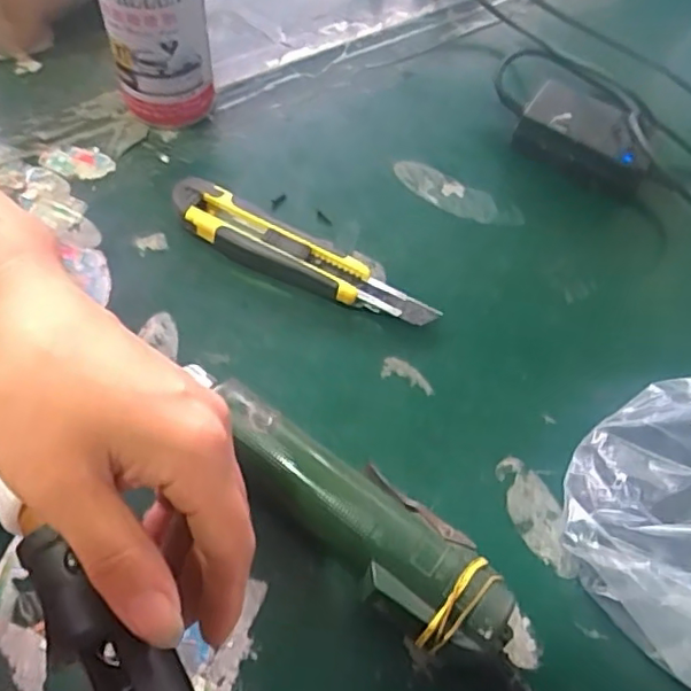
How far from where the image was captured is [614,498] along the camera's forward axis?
34.5cm

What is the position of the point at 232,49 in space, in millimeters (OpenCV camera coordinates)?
(-88, -231, 517)

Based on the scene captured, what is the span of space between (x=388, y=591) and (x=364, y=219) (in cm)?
25.0

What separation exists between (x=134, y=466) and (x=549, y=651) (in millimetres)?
239

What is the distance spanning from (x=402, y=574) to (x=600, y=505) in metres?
0.115

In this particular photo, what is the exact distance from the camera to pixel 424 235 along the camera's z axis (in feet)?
1.487

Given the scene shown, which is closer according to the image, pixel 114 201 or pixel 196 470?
pixel 196 470

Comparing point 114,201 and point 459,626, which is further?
point 114,201

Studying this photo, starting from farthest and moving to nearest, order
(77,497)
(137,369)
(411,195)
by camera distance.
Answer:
(411,195) → (137,369) → (77,497)

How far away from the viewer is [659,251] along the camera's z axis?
1.542ft

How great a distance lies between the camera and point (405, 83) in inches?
20.75

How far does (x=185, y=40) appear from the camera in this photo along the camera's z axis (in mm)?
418

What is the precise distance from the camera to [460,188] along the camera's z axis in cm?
47.6

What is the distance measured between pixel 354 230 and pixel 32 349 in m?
0.278

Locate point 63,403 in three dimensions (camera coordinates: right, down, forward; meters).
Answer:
(-0.086, 0.018, 0.201)

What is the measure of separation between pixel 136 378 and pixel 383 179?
30.4 cm

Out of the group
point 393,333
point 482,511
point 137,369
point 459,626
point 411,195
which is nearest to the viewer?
point 137,369

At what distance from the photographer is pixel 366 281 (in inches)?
16.48

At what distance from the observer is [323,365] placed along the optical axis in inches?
15.81

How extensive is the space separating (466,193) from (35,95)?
0.322 metres

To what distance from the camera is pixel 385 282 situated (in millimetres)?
424

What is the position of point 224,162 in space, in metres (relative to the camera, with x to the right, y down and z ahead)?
(-0.085, -0.129, 0.465)

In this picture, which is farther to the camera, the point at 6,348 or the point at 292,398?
the point at 292,398
